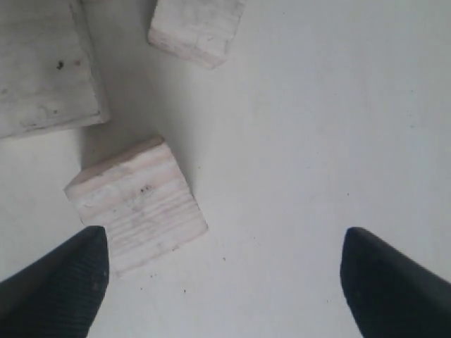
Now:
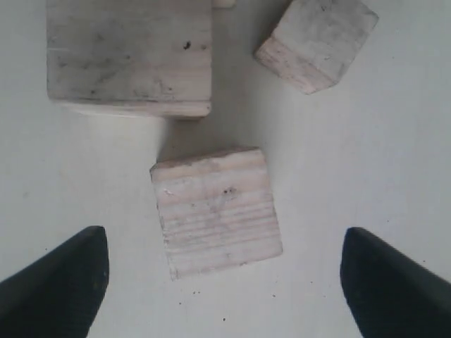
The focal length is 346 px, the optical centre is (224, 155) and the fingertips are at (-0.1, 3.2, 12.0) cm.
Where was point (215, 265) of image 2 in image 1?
[151, 256]
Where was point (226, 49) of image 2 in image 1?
[117, 41]
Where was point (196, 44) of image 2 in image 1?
[69, 62]
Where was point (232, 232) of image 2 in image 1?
[158, 223]
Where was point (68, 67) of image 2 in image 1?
out of view
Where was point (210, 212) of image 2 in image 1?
[132, 212]
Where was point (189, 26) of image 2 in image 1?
[57, 44]
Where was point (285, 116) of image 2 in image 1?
[193, 95]
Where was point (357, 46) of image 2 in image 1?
[236, 19]
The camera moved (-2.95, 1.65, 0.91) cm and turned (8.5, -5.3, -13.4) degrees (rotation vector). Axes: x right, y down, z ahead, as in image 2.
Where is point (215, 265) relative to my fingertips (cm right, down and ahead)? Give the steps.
Match in image 1: (151, 256)
Lens distortion: small
Without the rotation = (151, 256) rotated by (-8.5, 5.3, 13.4) degrees = (153, 295)
Shift in x = 153 − 215 = -62 px
Pixels from centre = 153 − 224 = -71 px
Depth = (focal length × move right − pixels from centre × move ahead) ÷ shift = (346 × (-2.95) − (-71) × 0.91) ÷ (-62) = (-1020.7 − (-64.61)) ÷ (-62) = -956.09 ÷ (-62) = 15.4 cm
Right of the camera = (x − centre x) × depth ÷ focal length = (215 − 224) × 15.4 ÷ 346 = -0.4 cm
Down from the camera = (y − centre y) × depth ÷ focal length = (265 − 155) × 15.4 ÷ 346 = 4.9 cm
From the fingertips = (right, down, depth) − fingertips = (-0.4, 4.9, 15.4) − (-0.1, 3.2, 12.0) = (-0.3, 1.7, 3.4) cm
Is that point where the fingertips would close? no
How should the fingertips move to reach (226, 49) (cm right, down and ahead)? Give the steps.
Match in image 1: (117, 41)
Lens distortion: small
Without the rotation = (117, 41) rotated by (-8.5, 5.3, 13.4) degrees = (176, 80)
Shift in x = 176 − 226 = -50 px
Pixels from centre = 176 − 224 = -48 px
Depth = (focal length × move right − pixels from centre × move ahead) ÷ shift = (346 × (-2.95) − (-48) × 0.91) ÷ (-50) = (-1020.7 − (-43.68)) ÷ (-50) = -977.02 ÷ (-50) = 19.5 cm
Right of the camera = (x − centre x) × depth ÷ focal length = (226 − 224) × 19.5 ÷ 346 = 0.1 cm
Down from the camera = (y − centre y) × depth ÷ focal length = (49 − 155) × 19.5 ÷ 346 = -6.0 cm
From the fingertips = (right, down, depth) − fingertips = (0.1, -6.0, 19.5) − (-0.1, 3.2, 12.0) = (0.2, -9.2, 7.5) cm
Is that point where the fingertips would close? no
